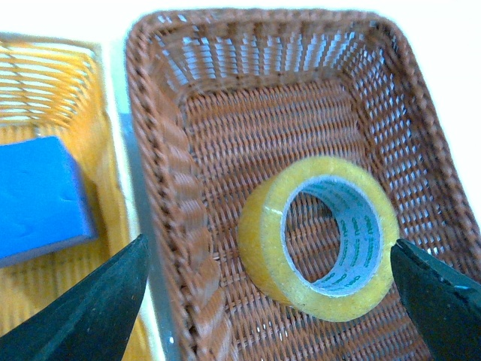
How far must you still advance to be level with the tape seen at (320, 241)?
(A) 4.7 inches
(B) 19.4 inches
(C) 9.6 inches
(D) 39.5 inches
A
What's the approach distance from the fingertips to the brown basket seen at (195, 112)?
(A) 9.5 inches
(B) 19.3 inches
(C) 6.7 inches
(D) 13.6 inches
C
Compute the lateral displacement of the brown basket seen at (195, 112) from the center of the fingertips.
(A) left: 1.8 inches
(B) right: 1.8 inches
A
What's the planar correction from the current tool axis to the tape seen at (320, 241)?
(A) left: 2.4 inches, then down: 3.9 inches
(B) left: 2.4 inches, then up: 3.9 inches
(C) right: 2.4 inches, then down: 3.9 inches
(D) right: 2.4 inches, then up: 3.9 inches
C
